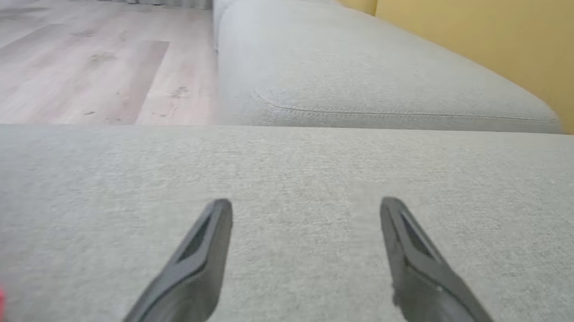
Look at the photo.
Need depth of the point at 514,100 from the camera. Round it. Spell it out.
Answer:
Twenty-four inches
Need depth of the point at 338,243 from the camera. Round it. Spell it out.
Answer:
Eight inches
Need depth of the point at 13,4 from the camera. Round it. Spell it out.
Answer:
One hundred seven inches
